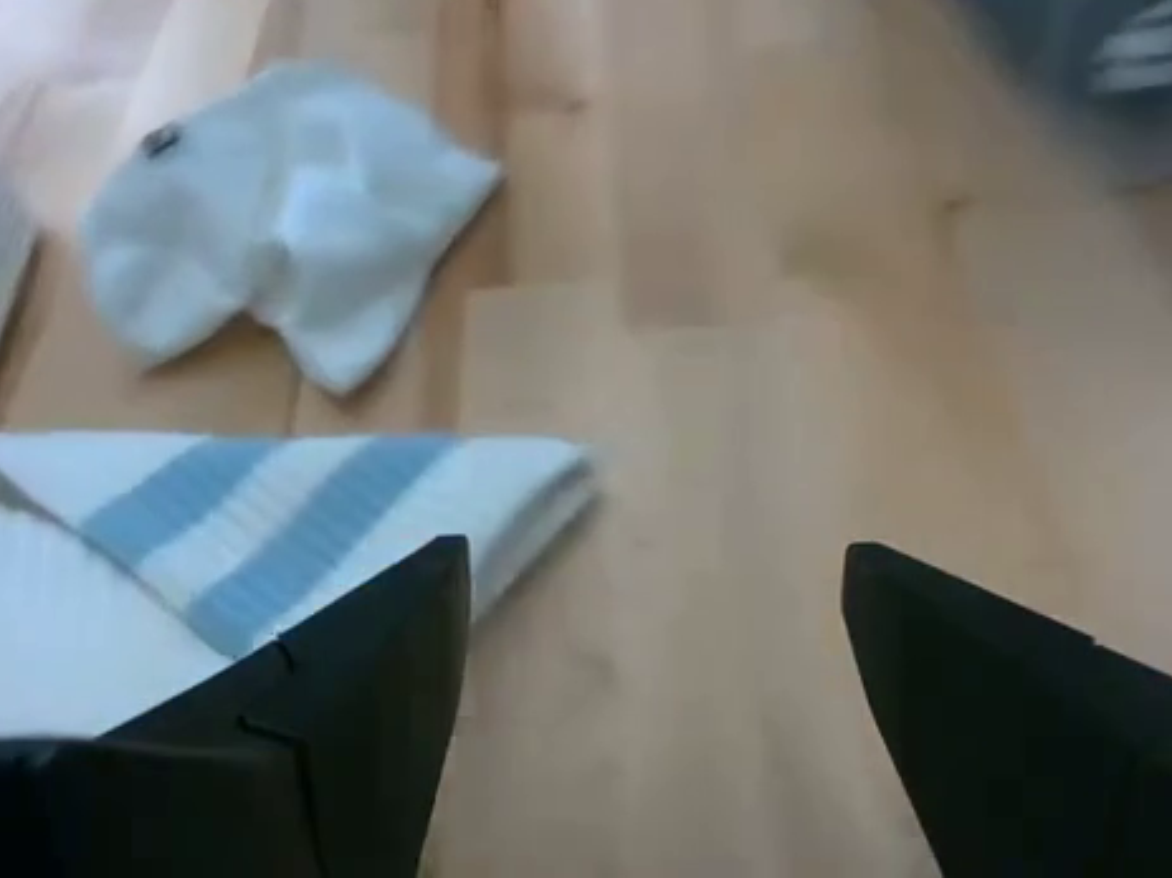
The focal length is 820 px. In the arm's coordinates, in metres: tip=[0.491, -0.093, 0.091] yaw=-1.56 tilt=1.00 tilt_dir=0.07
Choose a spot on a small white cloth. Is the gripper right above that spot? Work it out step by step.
Small white cloth: pixel (287, 208)
Going straight down, the gripper lands at: (674, 758)
Offset right in the image: about -0.091 m
Offset up in the image: about 0.124 m
Image right, in the arm's axes = (cos(yaw), sin(yaw)) = (cos(-1.56), sin(-1.56)) = (0.011, -1.000)
Image up, in the arm's axes = (-sin(yaw), cos(yaw)) = (1.000, 0.011)
Move = offset right * image right + offset up * image up = -0.091 * (0.011, -1.000) + 0.124 * (1.000, 0.011) = (0.123, 0.092) m
Goal = tip + move = (0.491, -0.093) + (0.123, 0.092) = (0.614, -0.001) m
Length of the move = sqrt(0.123^2 + 0.092^2) = 0.154 m
Lined up (within 0.02 m)? 0.154 >= 0.02, so no
